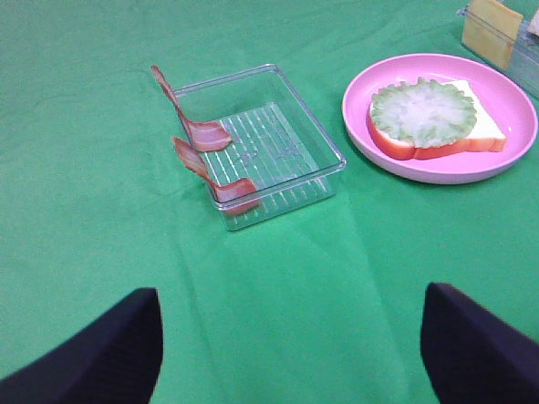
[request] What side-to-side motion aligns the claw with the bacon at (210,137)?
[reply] 8.8 cm to the left
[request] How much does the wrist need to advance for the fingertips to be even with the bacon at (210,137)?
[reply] 42.0 cm
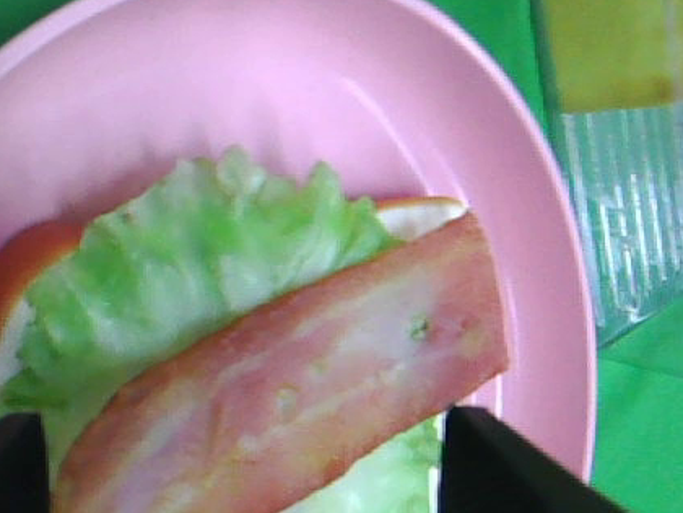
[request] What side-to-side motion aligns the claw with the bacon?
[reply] 0.5 cm to the right
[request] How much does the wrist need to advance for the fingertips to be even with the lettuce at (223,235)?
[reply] 5.2 cm
